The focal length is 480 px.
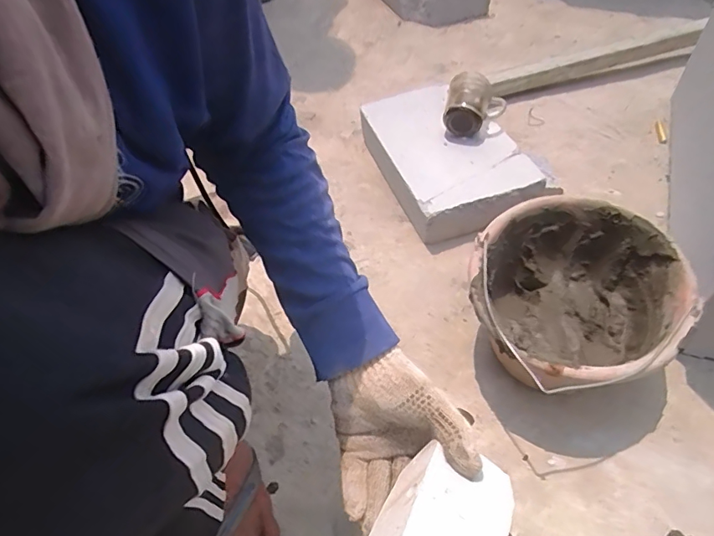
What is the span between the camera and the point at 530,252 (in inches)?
24.73

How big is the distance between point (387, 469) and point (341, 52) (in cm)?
94.3

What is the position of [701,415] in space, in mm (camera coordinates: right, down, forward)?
(429, 184, 567)

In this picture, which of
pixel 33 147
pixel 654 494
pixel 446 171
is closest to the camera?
pixel 33 147

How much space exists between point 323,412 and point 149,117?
1.494 ft

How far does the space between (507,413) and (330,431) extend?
22.4 cm

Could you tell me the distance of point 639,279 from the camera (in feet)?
1.888

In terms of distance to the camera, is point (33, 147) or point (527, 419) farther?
point (527, 419)

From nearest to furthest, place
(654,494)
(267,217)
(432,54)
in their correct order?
(267,217) → (654,494) → (432,54)

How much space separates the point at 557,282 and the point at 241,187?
1.438 ft

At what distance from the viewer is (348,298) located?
1.375 feet

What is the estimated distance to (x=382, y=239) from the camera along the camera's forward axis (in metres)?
0.769

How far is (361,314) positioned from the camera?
416 mm

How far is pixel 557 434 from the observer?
56.8 centimetres

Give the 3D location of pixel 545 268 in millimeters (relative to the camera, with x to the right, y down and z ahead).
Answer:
(257, 1, 637)

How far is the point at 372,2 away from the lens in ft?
3.875

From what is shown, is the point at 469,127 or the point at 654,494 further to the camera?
the point at 469,127

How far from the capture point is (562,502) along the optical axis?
0.522 metres

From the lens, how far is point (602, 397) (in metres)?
0.580

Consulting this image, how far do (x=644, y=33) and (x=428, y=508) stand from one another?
1.081 meters

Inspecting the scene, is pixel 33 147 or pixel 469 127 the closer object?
pixel 33 147

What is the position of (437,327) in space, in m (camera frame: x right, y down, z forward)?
(0.115, 0.084, 0.675)

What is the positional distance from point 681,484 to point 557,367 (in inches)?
9.63
